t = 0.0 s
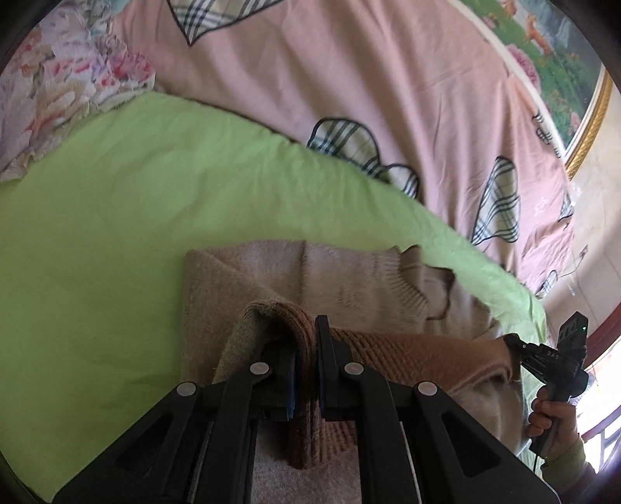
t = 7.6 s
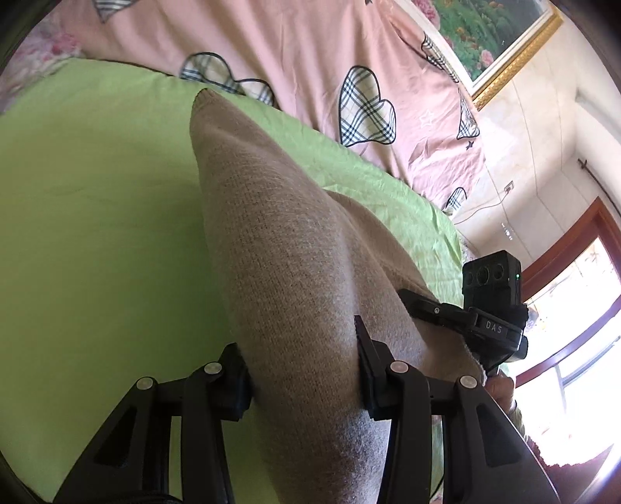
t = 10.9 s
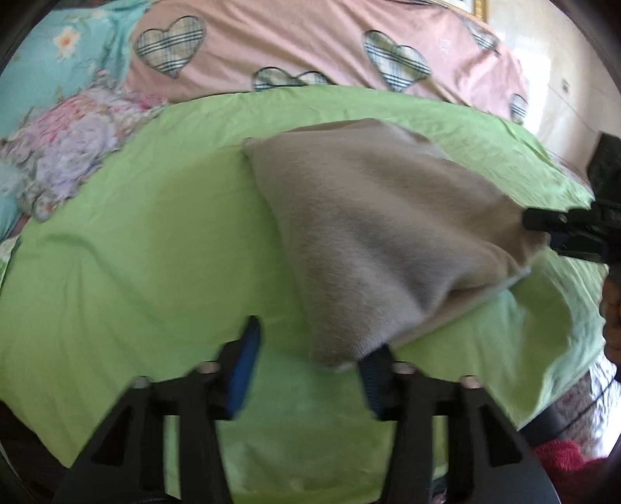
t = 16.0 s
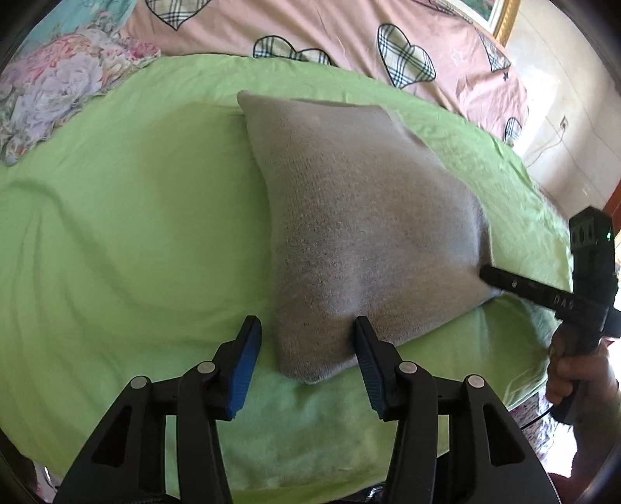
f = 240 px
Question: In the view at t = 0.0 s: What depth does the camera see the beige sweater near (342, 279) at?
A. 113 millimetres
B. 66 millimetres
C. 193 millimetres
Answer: C

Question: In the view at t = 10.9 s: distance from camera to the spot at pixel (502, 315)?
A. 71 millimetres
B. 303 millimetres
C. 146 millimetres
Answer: C

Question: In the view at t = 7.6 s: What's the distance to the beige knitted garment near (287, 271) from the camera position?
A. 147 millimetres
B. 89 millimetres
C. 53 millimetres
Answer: B

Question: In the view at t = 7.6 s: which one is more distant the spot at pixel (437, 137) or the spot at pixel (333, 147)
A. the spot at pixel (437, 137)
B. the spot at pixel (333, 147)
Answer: A

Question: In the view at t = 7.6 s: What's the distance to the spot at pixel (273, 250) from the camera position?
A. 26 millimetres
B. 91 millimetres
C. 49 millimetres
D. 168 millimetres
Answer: B

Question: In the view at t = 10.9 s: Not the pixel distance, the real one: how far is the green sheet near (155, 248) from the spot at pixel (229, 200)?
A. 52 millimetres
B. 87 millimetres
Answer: B

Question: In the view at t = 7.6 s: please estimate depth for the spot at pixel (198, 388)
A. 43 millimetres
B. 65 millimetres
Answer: B

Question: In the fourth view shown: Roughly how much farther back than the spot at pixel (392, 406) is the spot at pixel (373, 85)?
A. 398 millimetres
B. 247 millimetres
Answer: A

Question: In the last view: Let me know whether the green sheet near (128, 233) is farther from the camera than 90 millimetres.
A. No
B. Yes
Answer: B

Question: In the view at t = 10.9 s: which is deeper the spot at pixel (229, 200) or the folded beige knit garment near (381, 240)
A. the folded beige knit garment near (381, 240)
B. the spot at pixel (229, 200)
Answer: B

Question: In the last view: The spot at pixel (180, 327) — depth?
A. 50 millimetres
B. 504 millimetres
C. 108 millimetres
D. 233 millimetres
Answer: C

